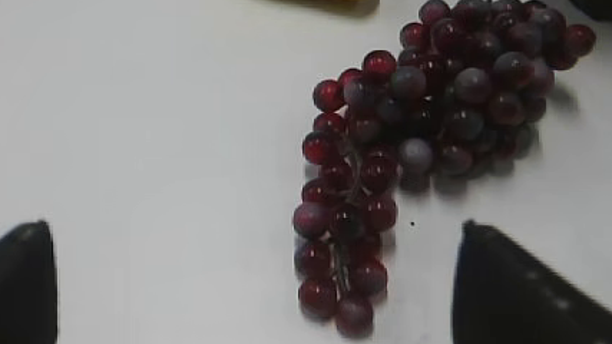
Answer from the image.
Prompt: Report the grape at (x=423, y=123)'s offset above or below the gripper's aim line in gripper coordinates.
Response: Go 8.2 centimetres down.

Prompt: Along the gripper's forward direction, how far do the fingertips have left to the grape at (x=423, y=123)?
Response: Estimated 24.3 centimetres.

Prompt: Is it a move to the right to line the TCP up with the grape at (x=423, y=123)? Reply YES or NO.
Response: YES

